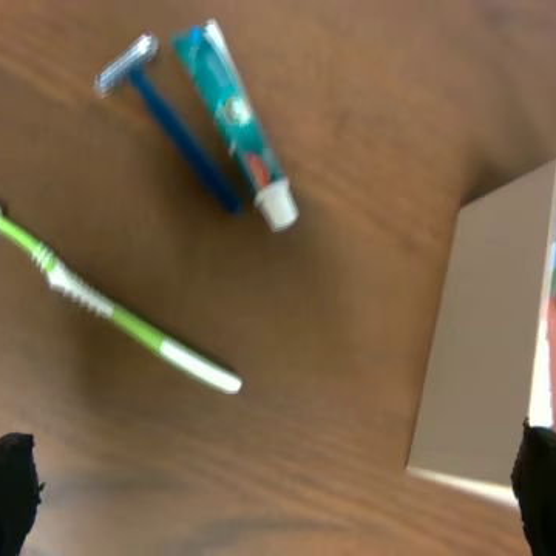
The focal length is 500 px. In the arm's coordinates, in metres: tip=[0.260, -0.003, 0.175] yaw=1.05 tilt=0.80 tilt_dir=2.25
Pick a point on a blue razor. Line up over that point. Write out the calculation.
Blue razor: at (124, 70)
Going straight down, the gripper lands at: (140, 432)
Offset right in the picture ≈ -0.028 m
Offset up in the picture ≈ 0.207 m
Picture right, in the arm's axes = (cos(yaw), sin(yaw)) = (cos(1.05), sin(1.05)) = (0.498, 0.867)
Picture up, in the arm's axes = (-sin(yaw), cos(yaw)) = (-0.867, 0.498)
Move = offset right · picture right + offset up · picture up = -0.028 · (0.498, 0.867) + 0.207 · (-0.867, 0.498) = (-0.193, 0.079) m
Target = tip + move = (0.260, -0.003) + (-0.193, 0.079) = (0.067, 0.076) m
Distance to move = √((-0.193)² + 0.079²) = 0.209 m
Lined up to begin with (within 0.02 m)? 0.209 ≥ 0.02, so no
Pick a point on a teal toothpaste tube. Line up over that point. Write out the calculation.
Teal toothpaste tube: at (198, 45)
Going straight down, the gripper lands at: (140, 432)
Offset right in the picture ≈ 0.016 m
Offset up in the picture ≈ 0.236 m
Picture right, in the arm's axes = (cos(yaw), sin(yaw)) = (cos(1.05), sin(1.05)) = (0.498, 0.867)
Picture up, in the arm's axes = (-sin(yaw), cos(yaw)) = (-0.867, 0.498)
Move = offset right · picture right + offset up · picture up = 0.016 · (0.498, 0.867) + 0.236 · (-0.867, 0.498) = (-0.197, 0.131) m
Target = tip + move = (0.260, -0.003) + (-0.197, 0.131) = (0.063, 0.128) m
Distance to move = √((-0.197)² + 0.131²) = 0.237 m
Lined up to begin with (within 0.02 m)? 0.237 ≥ 0.02, so no
